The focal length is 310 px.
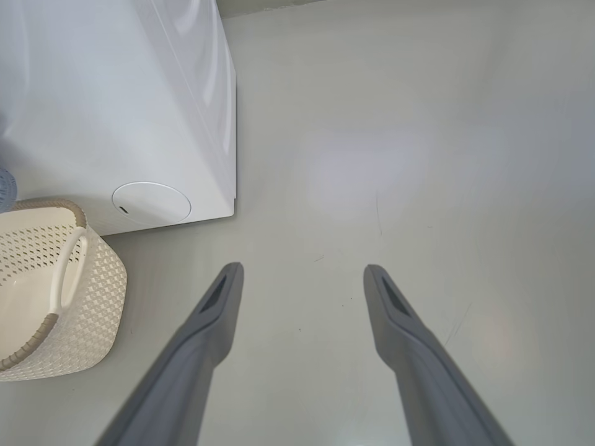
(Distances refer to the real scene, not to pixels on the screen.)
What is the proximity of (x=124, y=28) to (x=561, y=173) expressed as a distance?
57.8cm

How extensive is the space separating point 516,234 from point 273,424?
0.385 metres

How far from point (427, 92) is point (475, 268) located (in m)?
0.365

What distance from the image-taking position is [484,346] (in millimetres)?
337

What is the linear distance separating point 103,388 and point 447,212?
0.506 m

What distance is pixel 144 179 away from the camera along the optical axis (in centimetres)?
36.9

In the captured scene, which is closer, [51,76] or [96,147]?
[51,76]

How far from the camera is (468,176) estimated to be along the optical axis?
0.466m

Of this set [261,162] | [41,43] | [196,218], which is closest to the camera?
[41,43]

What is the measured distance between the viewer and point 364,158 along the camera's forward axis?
1.673 ft

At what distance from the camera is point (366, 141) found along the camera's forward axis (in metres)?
0.530

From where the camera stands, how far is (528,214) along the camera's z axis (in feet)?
1.373

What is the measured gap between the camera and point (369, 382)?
33.2cm

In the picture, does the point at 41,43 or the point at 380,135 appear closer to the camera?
the point at 41,43

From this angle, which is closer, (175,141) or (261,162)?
(175,141)

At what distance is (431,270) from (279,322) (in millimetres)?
206

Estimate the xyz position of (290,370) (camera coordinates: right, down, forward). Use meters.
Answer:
(-0.008, 0.170, 0.348)

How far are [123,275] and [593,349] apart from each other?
22.62 inches

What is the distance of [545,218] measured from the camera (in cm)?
41.2

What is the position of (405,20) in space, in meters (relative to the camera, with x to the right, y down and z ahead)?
(0.261, -0.490, 0.722)

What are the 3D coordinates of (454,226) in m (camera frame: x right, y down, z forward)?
(0.218, 0.005, 0.424)

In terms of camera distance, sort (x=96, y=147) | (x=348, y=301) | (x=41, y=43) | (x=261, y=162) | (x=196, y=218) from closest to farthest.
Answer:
(x=41, y=43) < (x=96, y=147) < (x=348, y=301) < (x=196, y=218) < (x=261, y=162)

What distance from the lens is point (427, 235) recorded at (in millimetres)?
421
